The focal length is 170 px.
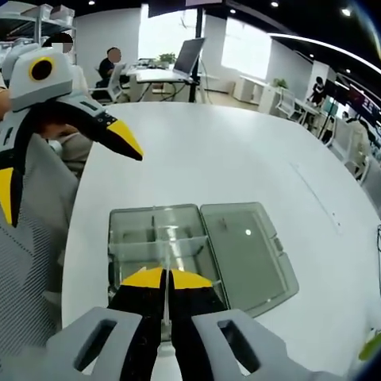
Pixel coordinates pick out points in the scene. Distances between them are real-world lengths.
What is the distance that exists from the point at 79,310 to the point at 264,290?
23.2cm

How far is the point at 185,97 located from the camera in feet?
3.854

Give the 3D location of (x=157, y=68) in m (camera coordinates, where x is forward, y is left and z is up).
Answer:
(2.167, 0.455, 1.984)

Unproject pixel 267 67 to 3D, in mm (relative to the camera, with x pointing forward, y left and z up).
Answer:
(3688, -2471, 3657)

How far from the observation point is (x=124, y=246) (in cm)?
16.0

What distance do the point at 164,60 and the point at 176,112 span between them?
273.9cm

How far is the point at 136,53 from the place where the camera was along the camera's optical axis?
3.012m

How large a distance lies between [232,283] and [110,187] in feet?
0.831

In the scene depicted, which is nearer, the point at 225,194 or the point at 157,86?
the point at 225,194

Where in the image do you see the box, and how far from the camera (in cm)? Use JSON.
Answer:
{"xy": [151, 237], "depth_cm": 22.6}

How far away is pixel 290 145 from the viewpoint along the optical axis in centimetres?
57.6

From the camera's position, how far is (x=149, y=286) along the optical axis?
7.7 cm

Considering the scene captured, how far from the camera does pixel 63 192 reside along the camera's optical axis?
0.236 meters

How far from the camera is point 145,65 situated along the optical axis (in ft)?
7.087

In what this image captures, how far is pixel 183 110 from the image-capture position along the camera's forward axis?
619 millimetres

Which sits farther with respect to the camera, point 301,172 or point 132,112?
point 132,112

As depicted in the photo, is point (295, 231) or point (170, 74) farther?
point (170, 74)

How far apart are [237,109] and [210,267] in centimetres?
80.6
